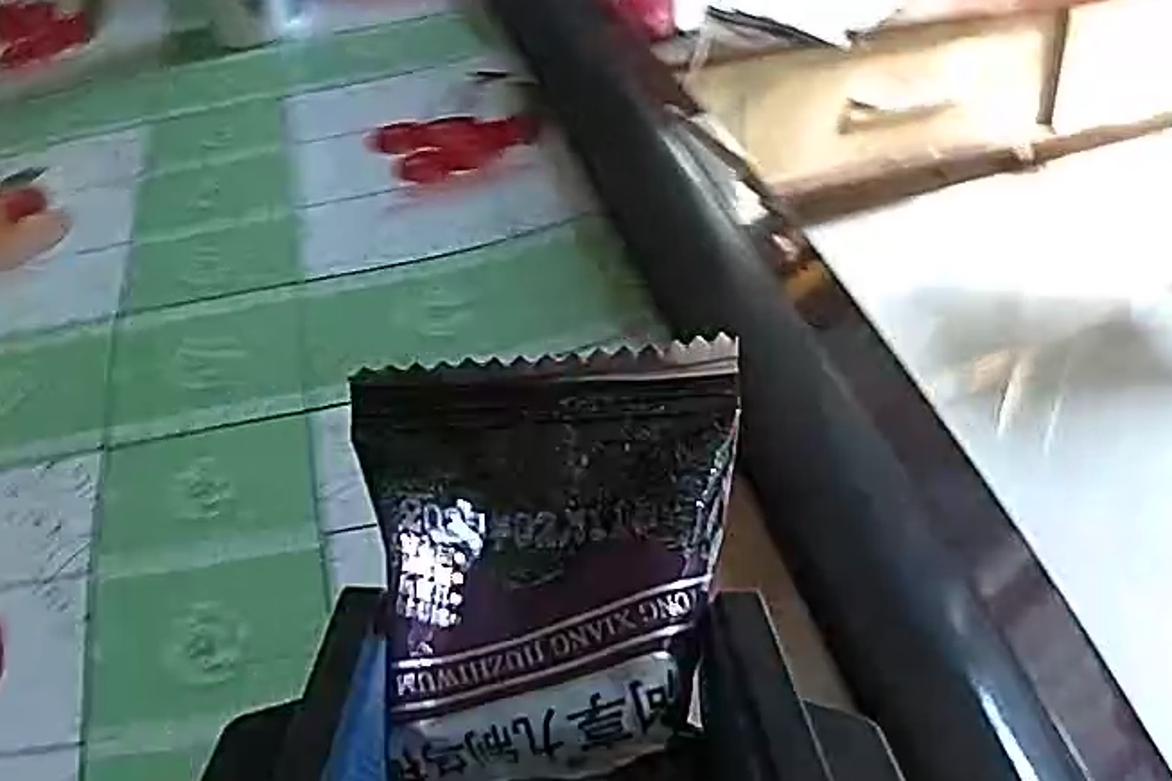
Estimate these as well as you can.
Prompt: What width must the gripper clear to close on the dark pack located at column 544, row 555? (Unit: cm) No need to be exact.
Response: 4 centimetres

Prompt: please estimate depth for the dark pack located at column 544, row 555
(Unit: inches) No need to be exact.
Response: 5 inches

